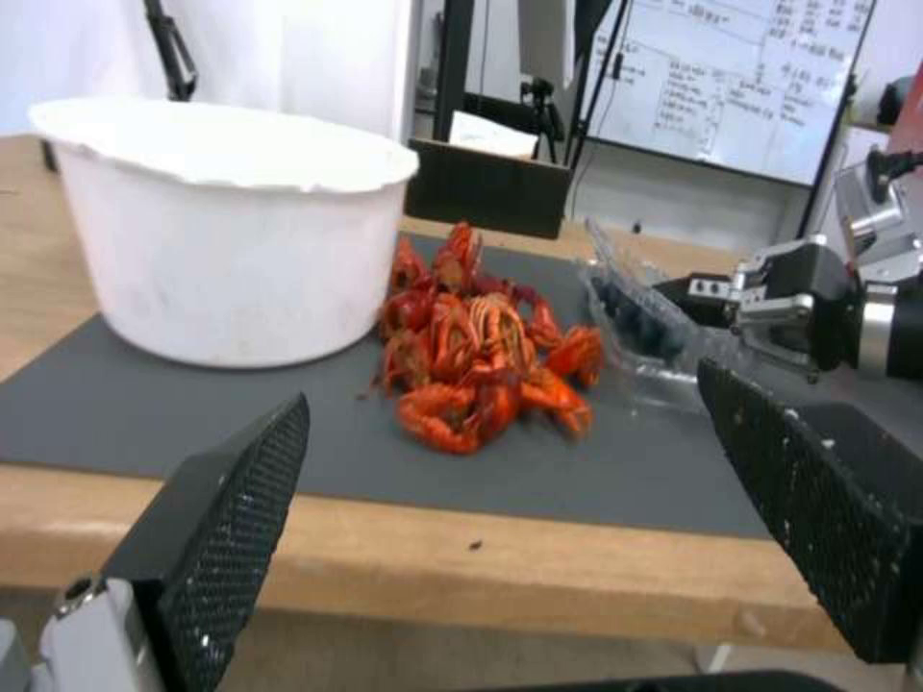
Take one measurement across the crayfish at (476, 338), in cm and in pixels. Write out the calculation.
Actual size ≈ 15.6 cm
Opposite edges: (380, 334), (601, 344)
Size in the image = √((601 − 380)² + (344 − 334)²) = 221 px
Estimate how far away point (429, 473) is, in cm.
23.4
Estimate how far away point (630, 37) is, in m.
2.316
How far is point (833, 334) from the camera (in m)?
0.294
